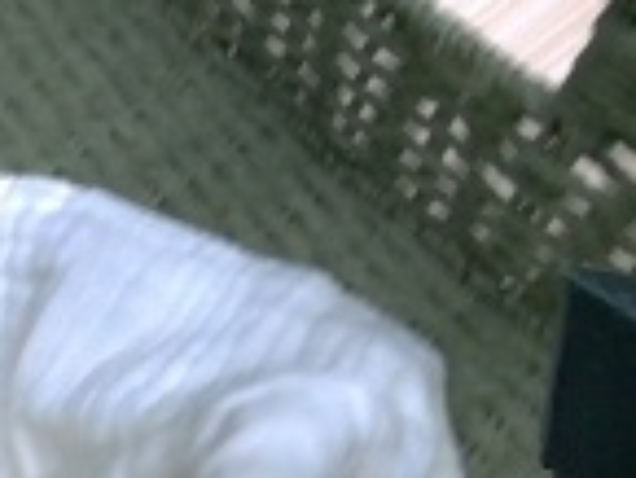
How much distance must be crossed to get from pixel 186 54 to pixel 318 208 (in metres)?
0.059

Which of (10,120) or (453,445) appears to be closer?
(453,445)

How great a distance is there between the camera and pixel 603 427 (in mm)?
96

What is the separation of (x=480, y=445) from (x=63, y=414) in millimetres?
94

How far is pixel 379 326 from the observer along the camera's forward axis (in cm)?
22.3

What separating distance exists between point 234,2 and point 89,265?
0.254 feet

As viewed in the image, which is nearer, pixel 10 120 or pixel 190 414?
pixel 190 414

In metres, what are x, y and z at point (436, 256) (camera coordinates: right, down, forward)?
(0.028, 0.004, 0.241)

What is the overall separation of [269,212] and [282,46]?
0.042m

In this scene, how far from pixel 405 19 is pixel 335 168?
0.058 m

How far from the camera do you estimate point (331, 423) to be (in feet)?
0.633

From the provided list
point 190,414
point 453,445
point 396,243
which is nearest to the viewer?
point 190,414

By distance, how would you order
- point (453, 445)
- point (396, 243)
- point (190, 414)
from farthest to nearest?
point (396, 243)
point (453, 445)
point (190, 414)

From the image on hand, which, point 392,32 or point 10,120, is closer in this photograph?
point 392,32

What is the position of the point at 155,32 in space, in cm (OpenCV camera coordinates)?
(-4.6, -5.8, 26.5)

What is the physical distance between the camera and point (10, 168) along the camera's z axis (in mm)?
240

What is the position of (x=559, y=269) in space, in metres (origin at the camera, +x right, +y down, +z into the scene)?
(0.051, 0.007, 0.214)

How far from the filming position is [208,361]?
0.675ft

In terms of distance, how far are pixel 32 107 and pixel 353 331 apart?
106 mm

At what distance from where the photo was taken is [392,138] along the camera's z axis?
226 mm

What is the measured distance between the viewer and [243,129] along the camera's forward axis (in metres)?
0.253

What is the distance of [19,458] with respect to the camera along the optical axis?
19.5 cm

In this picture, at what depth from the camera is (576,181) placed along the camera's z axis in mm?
191
